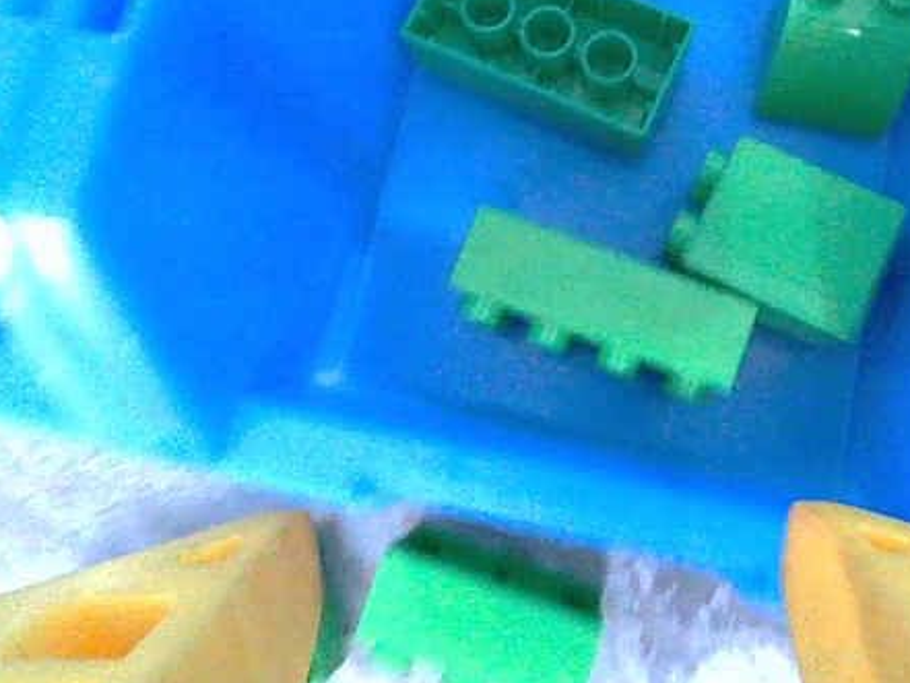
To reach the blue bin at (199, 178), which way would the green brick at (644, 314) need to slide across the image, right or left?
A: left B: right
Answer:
A
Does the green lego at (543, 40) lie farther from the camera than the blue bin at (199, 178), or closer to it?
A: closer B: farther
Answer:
B
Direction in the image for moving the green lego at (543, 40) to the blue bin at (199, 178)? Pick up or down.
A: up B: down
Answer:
B
